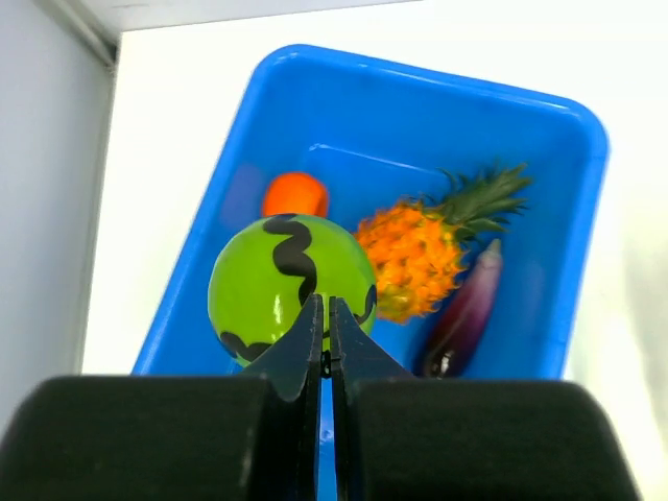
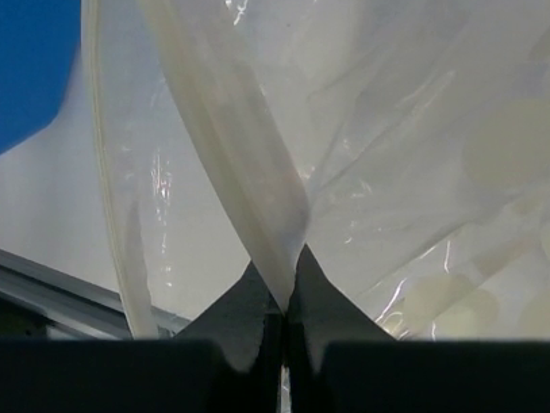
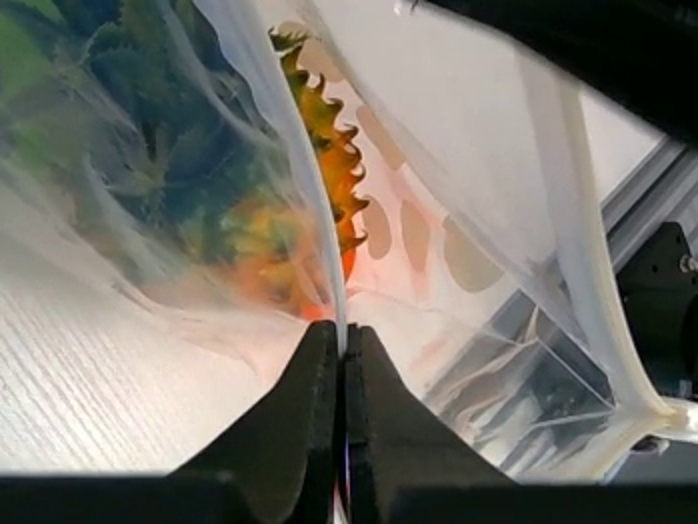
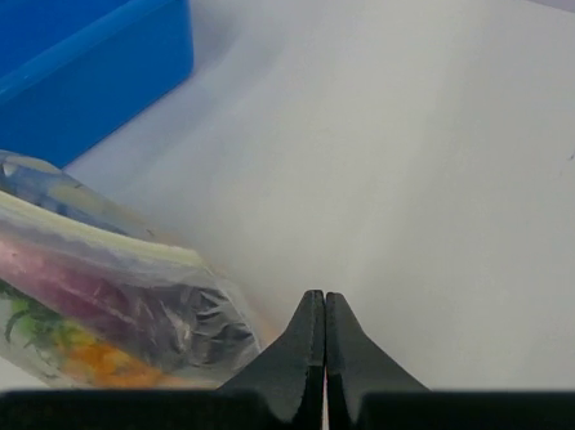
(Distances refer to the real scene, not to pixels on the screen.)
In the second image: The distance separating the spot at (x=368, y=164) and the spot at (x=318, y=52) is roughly 0.07 m.
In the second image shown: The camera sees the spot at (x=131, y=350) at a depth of 0.03 m.
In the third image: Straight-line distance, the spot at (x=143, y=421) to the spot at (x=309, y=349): 0.26 m.
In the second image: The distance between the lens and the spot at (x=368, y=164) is 0.28 m.
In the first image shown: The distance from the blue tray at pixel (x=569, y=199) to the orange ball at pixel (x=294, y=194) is 0.23 m.
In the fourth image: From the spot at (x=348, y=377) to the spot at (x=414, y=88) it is 0.49 m.
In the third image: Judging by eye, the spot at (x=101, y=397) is 0.35 m from the camera.
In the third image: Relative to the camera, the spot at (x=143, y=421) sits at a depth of 0.36 m.
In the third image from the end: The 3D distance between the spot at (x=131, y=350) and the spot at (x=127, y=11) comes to 0.30 m.
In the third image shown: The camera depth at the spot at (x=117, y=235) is 0.33 m.
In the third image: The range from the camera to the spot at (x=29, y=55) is 0.31 m.
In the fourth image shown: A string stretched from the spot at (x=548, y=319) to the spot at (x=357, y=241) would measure 0.17 m.
